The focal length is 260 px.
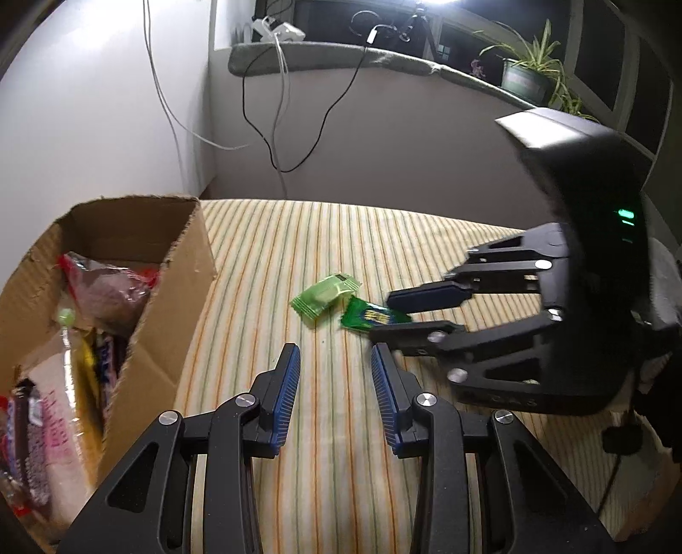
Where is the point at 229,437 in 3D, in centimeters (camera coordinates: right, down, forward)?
(-2.7, 4.1, 5.5)

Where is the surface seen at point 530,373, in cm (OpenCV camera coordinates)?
(7.6, 3.5, 7.6)

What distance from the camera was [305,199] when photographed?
614mm

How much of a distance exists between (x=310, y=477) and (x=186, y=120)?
1.769ft

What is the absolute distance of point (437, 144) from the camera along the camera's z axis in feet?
1.656

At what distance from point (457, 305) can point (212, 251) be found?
19.0 centimetres

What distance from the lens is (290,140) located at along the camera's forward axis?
50.2 centimetres

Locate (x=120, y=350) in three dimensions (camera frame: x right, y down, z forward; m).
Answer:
(-0.118, 0.037, 0.104)

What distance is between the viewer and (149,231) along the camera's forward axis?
0.160 meters

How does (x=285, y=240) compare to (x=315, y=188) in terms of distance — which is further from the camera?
(x=315, y=188)

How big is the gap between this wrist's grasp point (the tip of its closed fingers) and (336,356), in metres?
0.025

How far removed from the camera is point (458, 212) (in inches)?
25.05

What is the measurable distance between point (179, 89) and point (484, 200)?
2.455ft

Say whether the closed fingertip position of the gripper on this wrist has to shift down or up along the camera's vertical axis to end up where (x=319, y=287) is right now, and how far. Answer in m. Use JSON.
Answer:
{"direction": "up", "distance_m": 0.031}

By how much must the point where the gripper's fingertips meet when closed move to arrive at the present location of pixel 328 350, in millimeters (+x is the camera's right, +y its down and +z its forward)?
(-4, 7, 25)

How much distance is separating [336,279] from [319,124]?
44.1cm

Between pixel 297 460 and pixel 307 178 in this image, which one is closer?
pixel 297 460

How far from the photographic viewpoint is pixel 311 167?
55.4cm

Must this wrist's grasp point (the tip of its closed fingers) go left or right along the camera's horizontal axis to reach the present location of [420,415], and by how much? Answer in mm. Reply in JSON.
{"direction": "right", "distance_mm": 26}

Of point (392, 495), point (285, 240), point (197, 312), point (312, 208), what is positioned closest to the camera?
point (392, 495)

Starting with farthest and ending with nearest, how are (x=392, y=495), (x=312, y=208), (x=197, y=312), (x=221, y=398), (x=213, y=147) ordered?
1. (x=213, y=147)
2. (x=312, y=208)
3. (x=197, y=312)
4. (x=221, y=398)
5. (x=392, y=495)

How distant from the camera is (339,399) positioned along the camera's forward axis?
13.6cm

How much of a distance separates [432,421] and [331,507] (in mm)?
81

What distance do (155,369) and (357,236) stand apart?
0.188 meters

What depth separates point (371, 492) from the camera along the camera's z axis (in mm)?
99

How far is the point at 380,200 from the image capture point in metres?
0.618

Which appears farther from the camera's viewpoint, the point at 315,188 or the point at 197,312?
the point at 315,188
